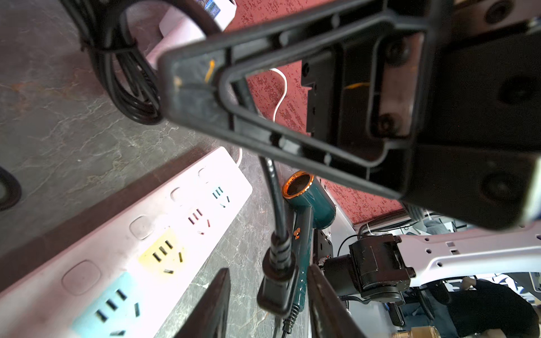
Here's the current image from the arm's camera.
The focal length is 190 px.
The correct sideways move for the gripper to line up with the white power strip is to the left.
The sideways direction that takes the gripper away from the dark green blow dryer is left.
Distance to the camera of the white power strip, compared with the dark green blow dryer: closer.
